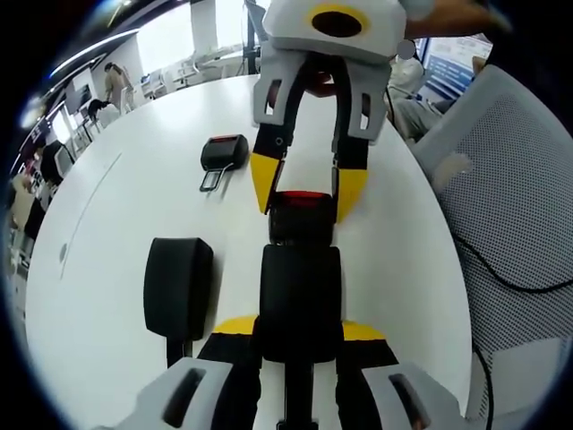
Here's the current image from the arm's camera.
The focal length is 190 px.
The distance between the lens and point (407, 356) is 10.6 cm.
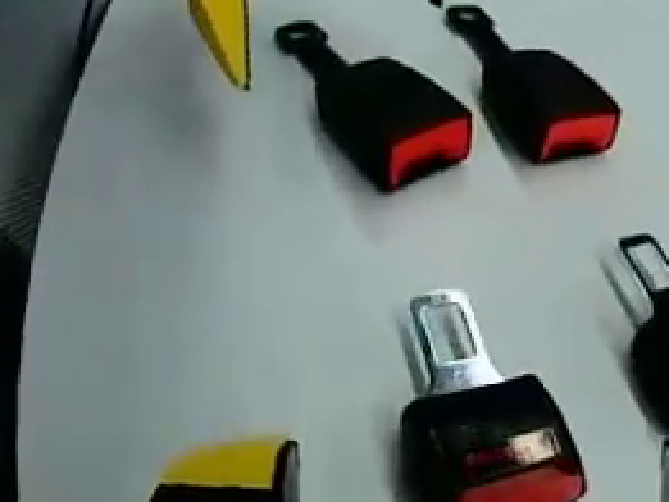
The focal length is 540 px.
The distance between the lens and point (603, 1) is 39.3 cm.
